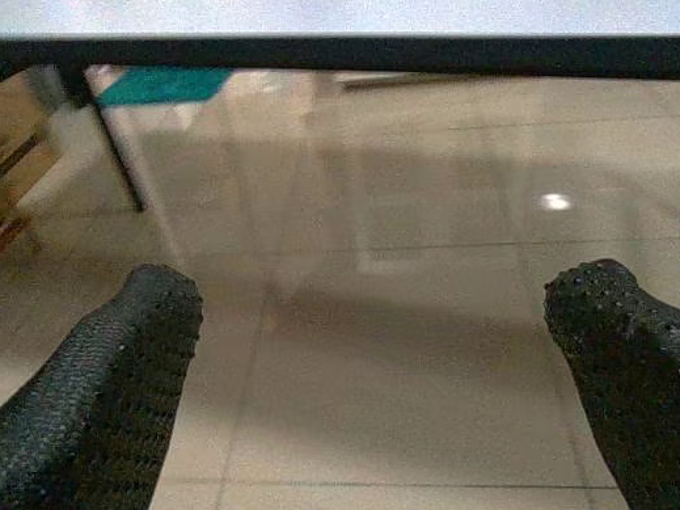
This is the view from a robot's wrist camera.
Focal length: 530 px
Q: Straight-line distance, the surface at (150, 365) to the surface at (662, 439), in m?
A: 0.068
Q: From this vantage point, how far off is the surface at (662, 439), in m?
A: 0.068
Q: The surface at (132, 387) is how far from the surface at (167, 397), in m?
A: 0.014
Q: How far away does the surface at (248, 374) sit from the point where this was shot, in m?
A: 0.904
Q: Is the distance from the camera to the surface at (150, 365) smaller than the distance from the camera to the surface at (132, 192)? (yes/no)
A: yes
